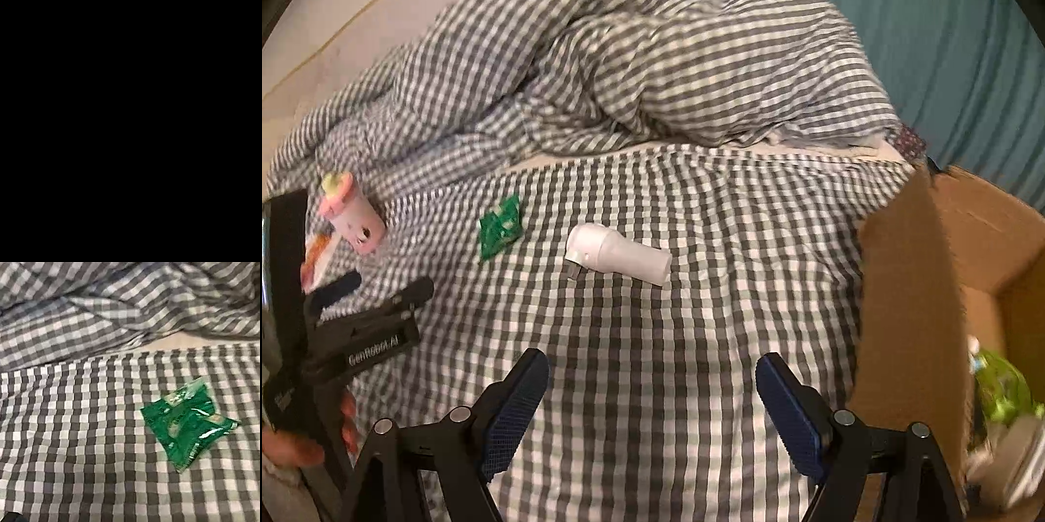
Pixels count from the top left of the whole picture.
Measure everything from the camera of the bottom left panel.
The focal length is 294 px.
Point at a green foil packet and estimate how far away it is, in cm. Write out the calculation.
Pixel: (188, 421)
Opposite edges: (159, 442), (212, 399)
Size in pixels = √((212 - 159)² + (442 - 399)²) = 68 px
Actual size ≈ 6.3 cm
Depth = focal length × actual size / size in pixels = 294 × 6.3 / 68 = 27.2 cm
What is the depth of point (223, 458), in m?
0.252
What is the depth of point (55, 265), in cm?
26.0
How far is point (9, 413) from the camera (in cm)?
31.5
